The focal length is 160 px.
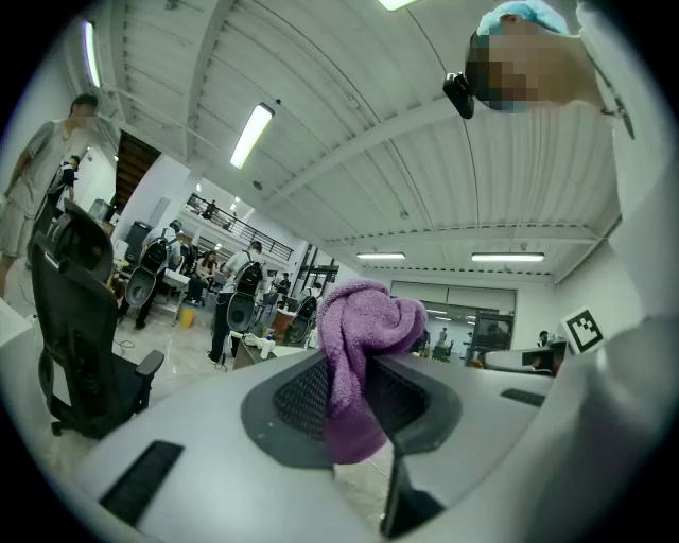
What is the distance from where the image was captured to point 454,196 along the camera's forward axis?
171.3cm

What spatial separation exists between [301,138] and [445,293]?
466.2cm

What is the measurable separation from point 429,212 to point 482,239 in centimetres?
94.8

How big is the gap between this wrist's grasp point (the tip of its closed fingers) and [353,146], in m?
1.854

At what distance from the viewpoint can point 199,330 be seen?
2186mm

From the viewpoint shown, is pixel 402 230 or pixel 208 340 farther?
pixel 402 230

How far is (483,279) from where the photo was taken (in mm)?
3224

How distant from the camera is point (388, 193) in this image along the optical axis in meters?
2.101

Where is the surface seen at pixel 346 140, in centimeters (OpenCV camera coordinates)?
(5.9, -143.8, 148.6)

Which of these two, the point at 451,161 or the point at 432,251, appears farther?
the point at 432,251

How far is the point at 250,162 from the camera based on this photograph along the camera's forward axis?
2.109 metres

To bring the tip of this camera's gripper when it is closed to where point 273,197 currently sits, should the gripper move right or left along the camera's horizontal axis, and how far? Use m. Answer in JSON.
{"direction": "left", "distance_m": 1.290}

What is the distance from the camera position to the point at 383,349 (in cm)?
9.3

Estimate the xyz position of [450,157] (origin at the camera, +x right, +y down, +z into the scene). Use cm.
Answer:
(112.7, -117.1, 126.2)

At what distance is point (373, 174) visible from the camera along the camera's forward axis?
6.082 ft

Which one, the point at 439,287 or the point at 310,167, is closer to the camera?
the point at 310,167

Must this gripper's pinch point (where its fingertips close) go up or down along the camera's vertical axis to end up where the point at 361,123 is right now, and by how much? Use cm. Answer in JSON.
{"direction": "up", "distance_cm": 150.9}

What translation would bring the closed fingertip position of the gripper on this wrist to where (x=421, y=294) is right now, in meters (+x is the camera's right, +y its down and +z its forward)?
(2.340, 0.639, 4.256)

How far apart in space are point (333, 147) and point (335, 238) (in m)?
2.523

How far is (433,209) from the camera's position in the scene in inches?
81.92

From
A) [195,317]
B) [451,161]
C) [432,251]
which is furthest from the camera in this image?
[432,251]

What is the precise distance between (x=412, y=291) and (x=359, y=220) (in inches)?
112.99

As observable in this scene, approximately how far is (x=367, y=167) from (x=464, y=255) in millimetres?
2711

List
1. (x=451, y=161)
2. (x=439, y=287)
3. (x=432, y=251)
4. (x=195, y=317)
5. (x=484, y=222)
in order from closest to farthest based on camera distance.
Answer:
(x=451, y=161) < (x=484, y=222) < (x=195, y=317) < (x=432, y=251) < (x=439, y=287)

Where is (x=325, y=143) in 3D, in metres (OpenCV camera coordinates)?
(-0.186, -1.489, 1.587)

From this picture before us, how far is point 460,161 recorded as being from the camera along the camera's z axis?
1248 mm

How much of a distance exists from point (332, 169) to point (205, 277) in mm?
3256
